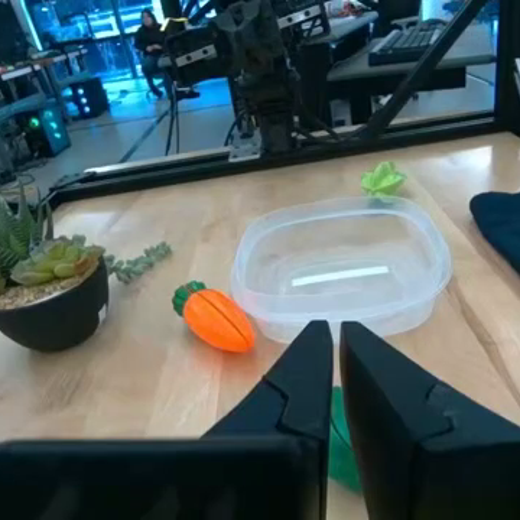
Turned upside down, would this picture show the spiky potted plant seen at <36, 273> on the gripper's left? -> no
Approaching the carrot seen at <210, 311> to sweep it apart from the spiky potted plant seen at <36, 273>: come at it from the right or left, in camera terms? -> left
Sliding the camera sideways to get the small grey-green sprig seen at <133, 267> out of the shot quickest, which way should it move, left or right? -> right
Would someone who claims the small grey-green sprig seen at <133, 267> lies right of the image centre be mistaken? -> yes
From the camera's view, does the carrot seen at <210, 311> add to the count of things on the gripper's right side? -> no
